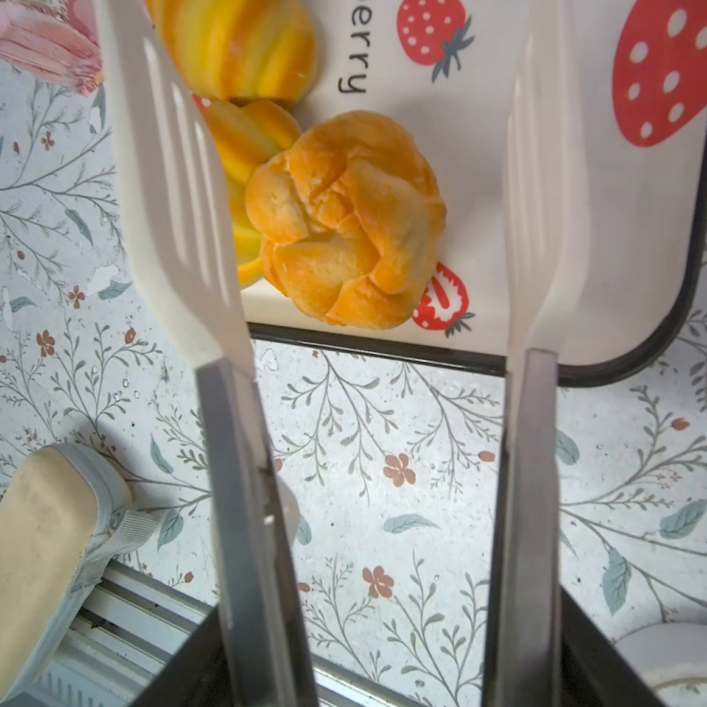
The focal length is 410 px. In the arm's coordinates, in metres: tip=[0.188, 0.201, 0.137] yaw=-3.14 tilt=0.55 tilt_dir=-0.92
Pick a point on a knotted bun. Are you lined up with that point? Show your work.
Knotted bun: at (346, 218)
Where the gripper would land: (475, 452)
Error right in the image ≈ -0.047 m
Error up in the image ≈ 0.101 m
Image right, in the arm's axes = (cos(yaw), sin(yaw)) = (cos(-3.14), sin(-3.14)) = (-1.000, -0.002)
Image up, in the arm's axes = (-sin(yaw), cos(yaw)) = (0.002, -1.000)
Move = error right × image right + error up × image up = -0.047 × (-1.000, -0.002) + 0.101 × (0.002, -1.000) = (0.047, -0.101) m
Goal = tip + move = (0.188, 0.201) + (0.047, -0.101) = (0.235, 0.100) m
Length of the move = √(0.047² + (-0.101)²) = 0.111 m
Lined up (within 0.02 m)? 0.111 ≥ 0.02, so no
